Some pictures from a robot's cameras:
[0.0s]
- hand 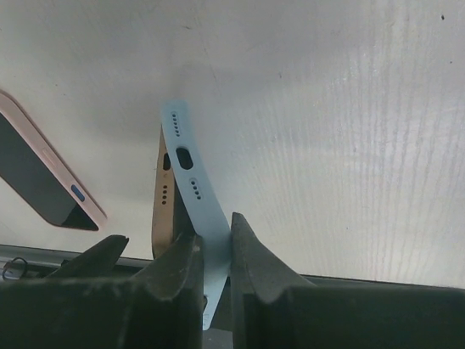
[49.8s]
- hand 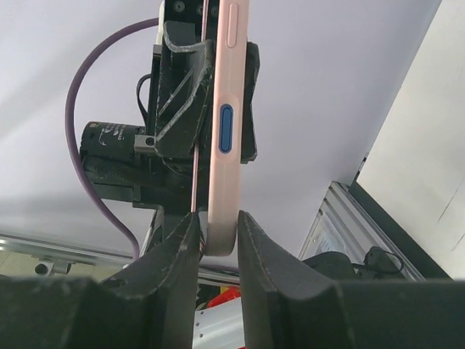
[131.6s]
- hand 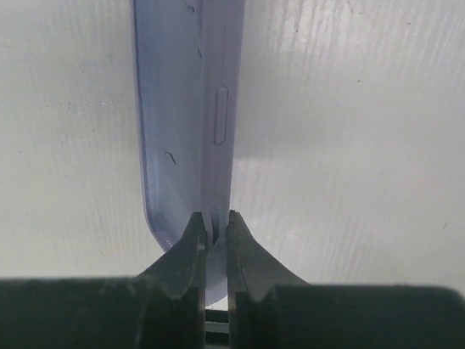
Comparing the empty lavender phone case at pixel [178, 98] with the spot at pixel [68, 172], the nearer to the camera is the empty lavender phone case at pixel [178, 98].
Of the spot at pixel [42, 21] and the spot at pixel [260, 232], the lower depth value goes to the spot at pixel [42, 21].
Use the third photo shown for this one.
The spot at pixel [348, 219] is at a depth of 20 cm.
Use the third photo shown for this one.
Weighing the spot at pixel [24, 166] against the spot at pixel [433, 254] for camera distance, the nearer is the spot at pixel [24, 166].
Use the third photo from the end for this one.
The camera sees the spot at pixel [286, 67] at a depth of 16 cm.
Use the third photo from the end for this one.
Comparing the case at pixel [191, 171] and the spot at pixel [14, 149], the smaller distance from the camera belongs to the case at pixel [191, 171].
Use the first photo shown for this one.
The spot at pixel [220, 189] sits 23 cm from the camera.
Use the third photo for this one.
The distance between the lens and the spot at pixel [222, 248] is 12 cm.
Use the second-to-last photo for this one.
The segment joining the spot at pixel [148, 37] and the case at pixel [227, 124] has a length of 50 cm.
